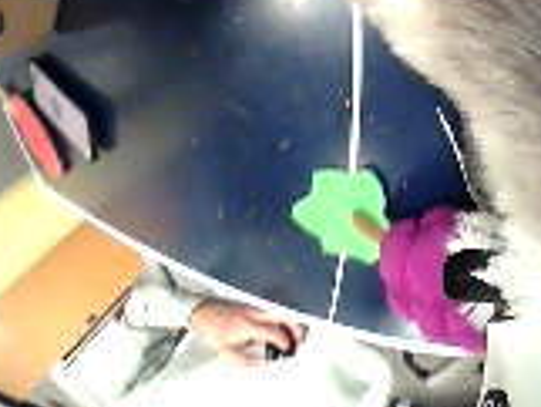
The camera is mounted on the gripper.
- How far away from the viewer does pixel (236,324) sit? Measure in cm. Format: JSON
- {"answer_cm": 35.0}
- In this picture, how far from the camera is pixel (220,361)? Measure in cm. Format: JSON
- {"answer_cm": 37.5}
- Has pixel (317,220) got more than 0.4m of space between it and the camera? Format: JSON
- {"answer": false}
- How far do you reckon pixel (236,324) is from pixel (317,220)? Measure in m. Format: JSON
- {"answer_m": 0.242}
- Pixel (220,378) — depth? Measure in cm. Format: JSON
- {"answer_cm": 35.5}
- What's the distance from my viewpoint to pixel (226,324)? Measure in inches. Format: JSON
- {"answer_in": 14.1}
